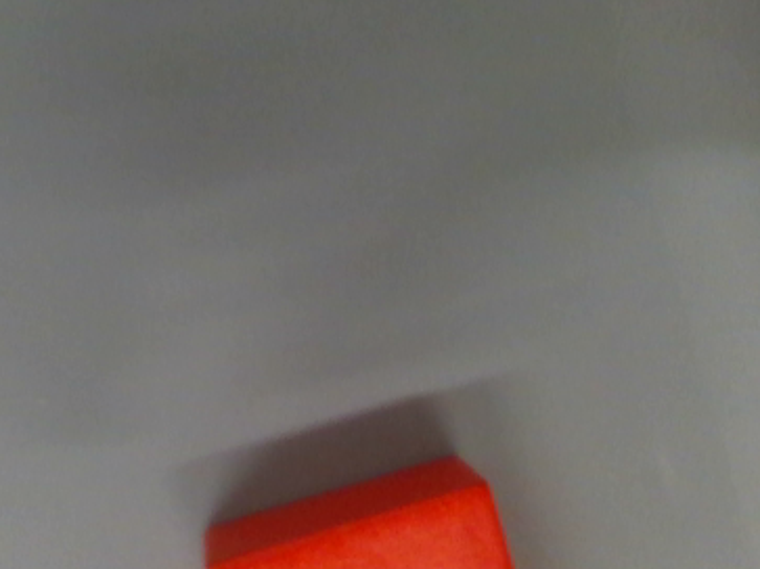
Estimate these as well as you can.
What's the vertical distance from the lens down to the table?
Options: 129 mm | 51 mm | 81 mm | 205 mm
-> 205 mm
